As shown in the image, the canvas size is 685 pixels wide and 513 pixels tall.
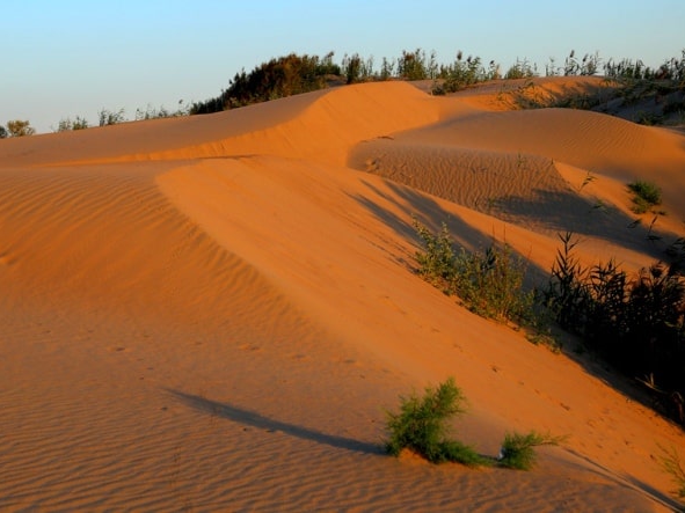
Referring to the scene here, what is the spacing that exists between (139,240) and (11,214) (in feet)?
6.06

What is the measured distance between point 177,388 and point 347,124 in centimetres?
1830

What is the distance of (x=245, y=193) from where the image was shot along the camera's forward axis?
1277 centimetres

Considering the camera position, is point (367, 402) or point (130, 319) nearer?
point (367, 402)

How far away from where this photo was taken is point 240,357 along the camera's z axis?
23.1 feet

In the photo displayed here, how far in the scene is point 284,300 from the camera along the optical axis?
833 centimetres

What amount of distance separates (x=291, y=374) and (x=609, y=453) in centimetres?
242

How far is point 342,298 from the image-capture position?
30.0 feet

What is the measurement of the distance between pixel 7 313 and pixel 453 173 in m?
13.8

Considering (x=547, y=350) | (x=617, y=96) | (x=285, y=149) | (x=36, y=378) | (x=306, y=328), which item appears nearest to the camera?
(x=36, y=378)

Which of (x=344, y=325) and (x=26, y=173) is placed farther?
(x=26, y=173)

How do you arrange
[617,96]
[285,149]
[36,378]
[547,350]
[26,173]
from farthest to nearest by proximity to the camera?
[617,96], [285,149], [26,173], [547,350], [36,378]

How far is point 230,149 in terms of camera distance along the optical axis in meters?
18.9

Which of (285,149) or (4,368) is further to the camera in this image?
(285,149)

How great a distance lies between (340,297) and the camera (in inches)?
360

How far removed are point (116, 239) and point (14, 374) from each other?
3.58 m

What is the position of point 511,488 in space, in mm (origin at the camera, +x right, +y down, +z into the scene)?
(840, 1152, 4754)

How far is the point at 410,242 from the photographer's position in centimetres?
1363

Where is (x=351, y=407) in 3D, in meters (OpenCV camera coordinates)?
(0.06, 0.96, 6.03)

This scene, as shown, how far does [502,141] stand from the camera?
2426 cm

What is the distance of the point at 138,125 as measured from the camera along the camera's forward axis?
24104 millimetres

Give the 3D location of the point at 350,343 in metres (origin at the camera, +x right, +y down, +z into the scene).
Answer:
(0.06, 0.70, 7.66)

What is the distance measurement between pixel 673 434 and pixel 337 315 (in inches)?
129
